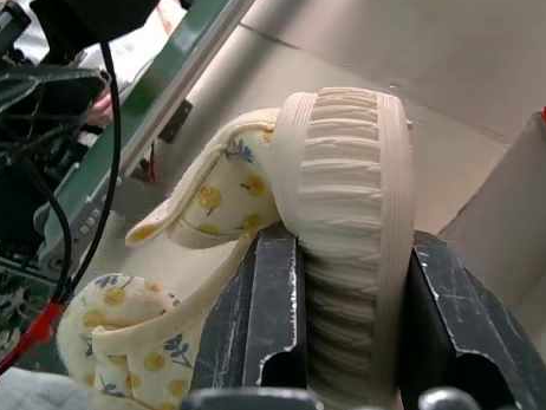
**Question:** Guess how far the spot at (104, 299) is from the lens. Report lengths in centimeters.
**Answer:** Approximately 14.5 centimeters.

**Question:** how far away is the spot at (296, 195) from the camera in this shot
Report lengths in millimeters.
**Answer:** Approximately 80 millimeters.

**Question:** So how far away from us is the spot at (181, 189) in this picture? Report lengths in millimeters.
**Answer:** Approximately 116 millimeters.

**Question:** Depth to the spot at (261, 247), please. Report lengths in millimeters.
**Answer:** Approximately 80 millimeters.

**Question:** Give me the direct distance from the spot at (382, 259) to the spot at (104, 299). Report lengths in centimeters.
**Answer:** Approximately 10.2 centimeters.

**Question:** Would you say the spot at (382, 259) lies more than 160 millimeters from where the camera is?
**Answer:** Nope.

